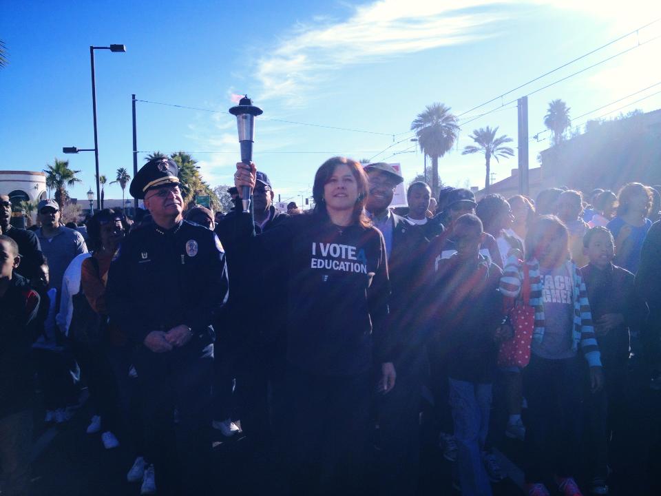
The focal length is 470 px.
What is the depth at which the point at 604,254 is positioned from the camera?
12.9 ft

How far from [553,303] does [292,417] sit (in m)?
2.14

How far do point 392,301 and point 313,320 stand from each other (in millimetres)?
859

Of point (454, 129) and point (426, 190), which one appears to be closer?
point (426, 190)

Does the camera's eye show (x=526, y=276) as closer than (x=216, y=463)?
Yes

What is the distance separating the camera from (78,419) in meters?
5.39

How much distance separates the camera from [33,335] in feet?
10.1

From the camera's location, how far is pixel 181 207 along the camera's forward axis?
3.43 meters

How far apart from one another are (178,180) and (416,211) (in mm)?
3330

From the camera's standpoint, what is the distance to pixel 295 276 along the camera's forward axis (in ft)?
9.07

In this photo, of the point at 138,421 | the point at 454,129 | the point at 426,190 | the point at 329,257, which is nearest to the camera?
the point at 329,257

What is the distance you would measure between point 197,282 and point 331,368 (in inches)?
49.7

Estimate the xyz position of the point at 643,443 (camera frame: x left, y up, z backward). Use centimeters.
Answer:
(-289, -181, -437)

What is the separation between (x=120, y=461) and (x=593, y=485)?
3920mm

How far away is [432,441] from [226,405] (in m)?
2.04

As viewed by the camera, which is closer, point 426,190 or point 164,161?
point 164,161

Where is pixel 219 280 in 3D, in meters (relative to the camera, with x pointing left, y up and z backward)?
(0.80, -0.23, -3.41)

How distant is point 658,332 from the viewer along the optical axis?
4.09 metres

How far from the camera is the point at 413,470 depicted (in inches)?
124

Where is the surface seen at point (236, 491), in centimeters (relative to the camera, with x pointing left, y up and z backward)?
(73, -190, -370)

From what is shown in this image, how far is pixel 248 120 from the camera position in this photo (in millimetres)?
3090

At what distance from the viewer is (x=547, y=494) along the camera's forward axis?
11.0 ft

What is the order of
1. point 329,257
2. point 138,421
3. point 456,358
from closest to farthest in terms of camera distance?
point 329,257 < point 456,358 < point 138,421
